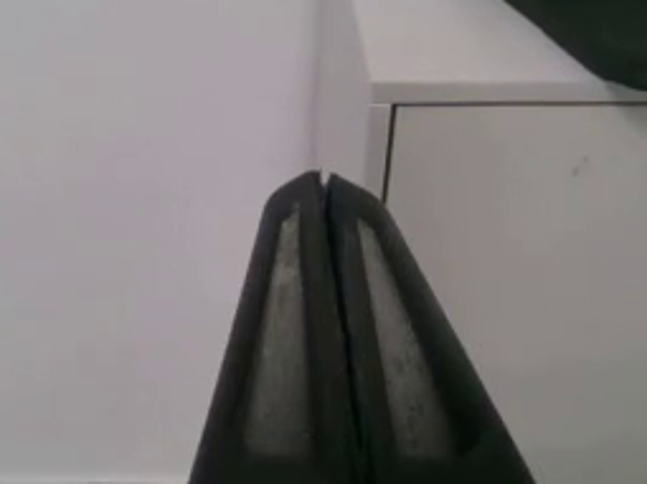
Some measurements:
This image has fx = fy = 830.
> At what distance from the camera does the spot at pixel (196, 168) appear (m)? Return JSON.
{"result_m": 0.636}
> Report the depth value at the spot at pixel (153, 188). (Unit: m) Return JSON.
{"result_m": 0.644}
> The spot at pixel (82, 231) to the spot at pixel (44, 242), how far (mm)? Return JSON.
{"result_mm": 34}
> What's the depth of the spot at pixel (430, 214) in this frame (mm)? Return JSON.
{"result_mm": 346}
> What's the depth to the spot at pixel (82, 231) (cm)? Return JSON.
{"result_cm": 66.5}
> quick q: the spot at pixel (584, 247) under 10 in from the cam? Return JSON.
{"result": false}
